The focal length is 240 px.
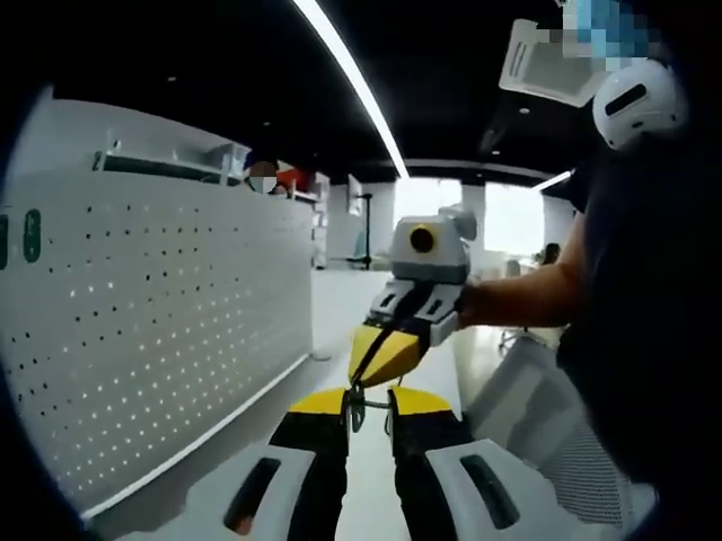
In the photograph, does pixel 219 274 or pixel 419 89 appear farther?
pixel 419 89

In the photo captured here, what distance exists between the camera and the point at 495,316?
0.263 meters

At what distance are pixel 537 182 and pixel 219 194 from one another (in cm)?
594.5

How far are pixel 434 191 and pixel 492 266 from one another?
6.863 ft

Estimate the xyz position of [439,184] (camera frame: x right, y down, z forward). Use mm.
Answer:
(1664, -2079, 4925)

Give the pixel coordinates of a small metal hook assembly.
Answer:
(358,409)

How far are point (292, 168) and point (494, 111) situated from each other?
371.1cm

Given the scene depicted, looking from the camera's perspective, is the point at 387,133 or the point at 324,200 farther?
the point at 324,200

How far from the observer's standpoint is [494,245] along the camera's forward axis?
4589 millimetres

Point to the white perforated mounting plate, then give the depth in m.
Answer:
(169, 338), 0.215 m

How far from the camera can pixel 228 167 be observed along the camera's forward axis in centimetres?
221.1

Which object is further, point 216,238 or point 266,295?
point 266,295

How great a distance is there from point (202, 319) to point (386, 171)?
545.2cm

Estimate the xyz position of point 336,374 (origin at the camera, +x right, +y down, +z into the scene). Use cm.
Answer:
(-6.3, 21.6, 49.6)

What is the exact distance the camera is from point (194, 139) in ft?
6.537

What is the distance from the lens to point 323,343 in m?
0.655

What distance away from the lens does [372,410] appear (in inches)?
14.85

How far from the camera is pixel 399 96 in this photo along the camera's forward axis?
2.407 meters

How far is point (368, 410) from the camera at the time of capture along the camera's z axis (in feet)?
1.238
